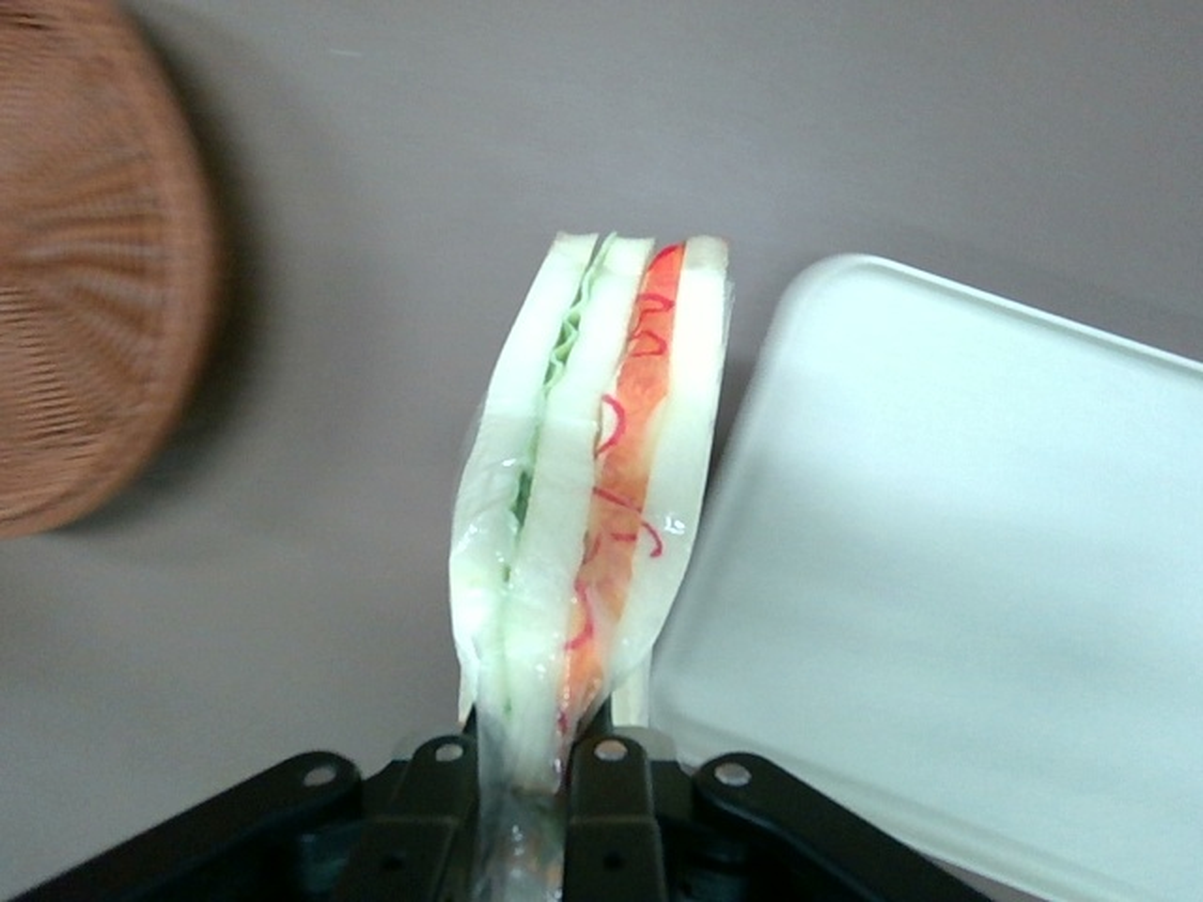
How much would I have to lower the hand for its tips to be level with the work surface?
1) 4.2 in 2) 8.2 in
2
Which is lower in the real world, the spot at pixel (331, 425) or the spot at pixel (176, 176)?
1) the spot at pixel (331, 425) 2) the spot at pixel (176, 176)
1
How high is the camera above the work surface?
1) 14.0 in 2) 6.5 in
1
